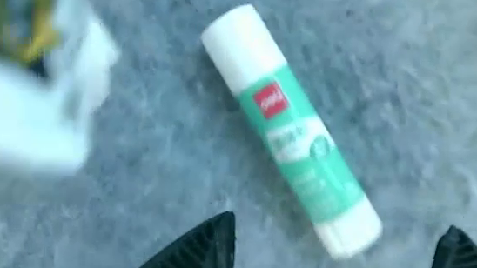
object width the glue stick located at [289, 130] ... 2.0cm
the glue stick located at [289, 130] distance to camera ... 12.7cm
